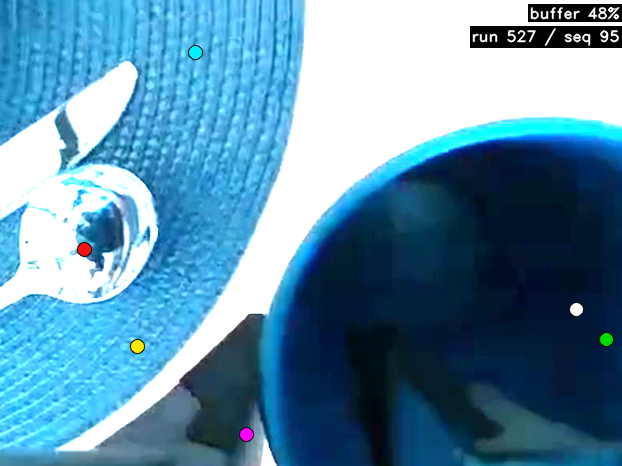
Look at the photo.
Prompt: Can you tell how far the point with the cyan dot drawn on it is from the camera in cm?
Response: I'd say 17.3cm.

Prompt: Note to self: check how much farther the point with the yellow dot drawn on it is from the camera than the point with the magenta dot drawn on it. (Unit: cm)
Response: Approximately 12.0cm.

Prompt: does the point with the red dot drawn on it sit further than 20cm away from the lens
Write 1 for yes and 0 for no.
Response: 0

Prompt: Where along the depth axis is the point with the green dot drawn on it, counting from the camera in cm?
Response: 13.0cm.

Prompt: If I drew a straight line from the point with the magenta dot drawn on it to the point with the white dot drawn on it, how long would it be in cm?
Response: 10.3cm or so.

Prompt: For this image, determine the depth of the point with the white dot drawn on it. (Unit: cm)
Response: Maybe 13.8cm.

